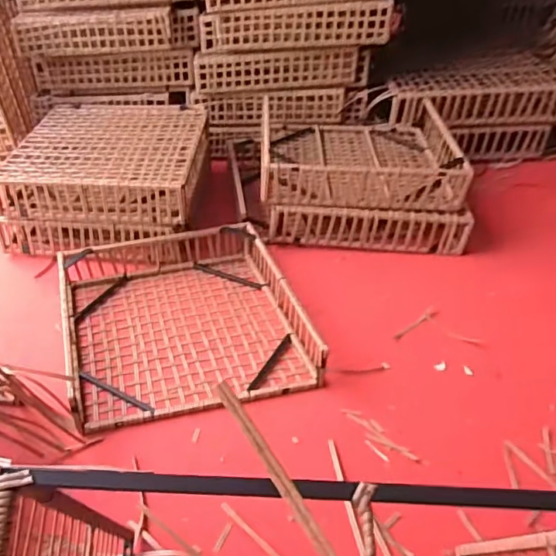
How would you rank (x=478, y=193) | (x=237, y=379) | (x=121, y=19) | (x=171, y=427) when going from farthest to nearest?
1. (x=478, y=193)
2. (x=121, y=19)
3. (x=237, y=379)
4. (x=171, y=427)

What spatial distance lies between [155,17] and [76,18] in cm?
30.3

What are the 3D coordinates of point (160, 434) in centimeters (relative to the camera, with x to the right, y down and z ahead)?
(-28.7, 38.4, 121.3)

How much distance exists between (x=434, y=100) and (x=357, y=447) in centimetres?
151.9

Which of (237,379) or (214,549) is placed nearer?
(214,549)

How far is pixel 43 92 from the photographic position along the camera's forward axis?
226.6cm

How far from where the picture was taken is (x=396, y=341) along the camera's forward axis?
1.530 metres

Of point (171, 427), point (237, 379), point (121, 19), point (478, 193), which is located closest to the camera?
point (171, 427)

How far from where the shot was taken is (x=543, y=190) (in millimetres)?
2418

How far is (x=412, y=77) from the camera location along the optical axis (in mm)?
2428

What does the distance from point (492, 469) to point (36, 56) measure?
2.198 m

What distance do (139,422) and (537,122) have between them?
6.645 ft

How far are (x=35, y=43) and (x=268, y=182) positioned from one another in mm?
1182

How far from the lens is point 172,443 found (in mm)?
1212

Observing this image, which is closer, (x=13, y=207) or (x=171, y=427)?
(x=171, y=427)

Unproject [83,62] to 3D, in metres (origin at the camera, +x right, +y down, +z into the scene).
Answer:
(-0.824, -0.888, 2.188)

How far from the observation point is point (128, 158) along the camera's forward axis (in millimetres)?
1706

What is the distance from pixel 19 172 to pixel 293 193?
34.76 inches

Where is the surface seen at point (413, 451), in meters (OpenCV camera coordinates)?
(0.299, 0.405, 1.243)

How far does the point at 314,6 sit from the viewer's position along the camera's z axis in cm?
207.2

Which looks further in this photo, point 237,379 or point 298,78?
point 298,78

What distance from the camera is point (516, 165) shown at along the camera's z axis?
2.408 m

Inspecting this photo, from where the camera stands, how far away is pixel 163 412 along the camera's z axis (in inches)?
49.32
